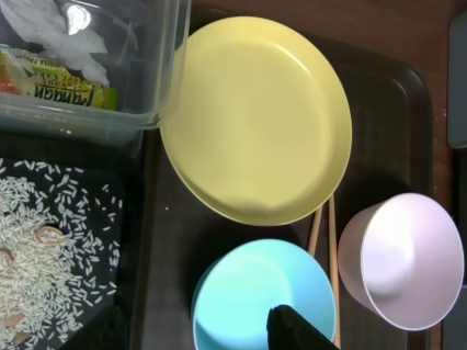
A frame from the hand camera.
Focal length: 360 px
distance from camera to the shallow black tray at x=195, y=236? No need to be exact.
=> 30 centimetres.
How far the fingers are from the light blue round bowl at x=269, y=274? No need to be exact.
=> 23 centimetres.
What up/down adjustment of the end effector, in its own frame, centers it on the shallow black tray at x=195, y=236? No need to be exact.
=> Down by 9 centimetres.
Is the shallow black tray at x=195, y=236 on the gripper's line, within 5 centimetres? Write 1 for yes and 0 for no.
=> 0
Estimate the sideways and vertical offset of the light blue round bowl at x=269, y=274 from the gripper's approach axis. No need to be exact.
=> Right by 7 centimetres, down by 13 centimetres.
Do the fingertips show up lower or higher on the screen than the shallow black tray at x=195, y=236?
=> Lower.
